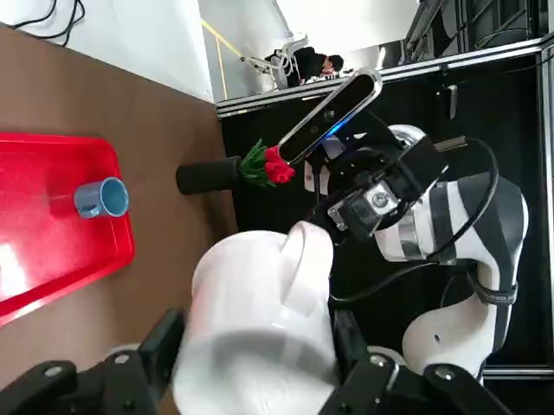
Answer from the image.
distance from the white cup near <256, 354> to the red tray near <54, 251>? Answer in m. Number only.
0.591
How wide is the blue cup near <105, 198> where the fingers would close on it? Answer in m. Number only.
0.064
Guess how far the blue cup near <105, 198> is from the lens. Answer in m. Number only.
0.643
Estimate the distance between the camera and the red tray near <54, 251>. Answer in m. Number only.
0.574
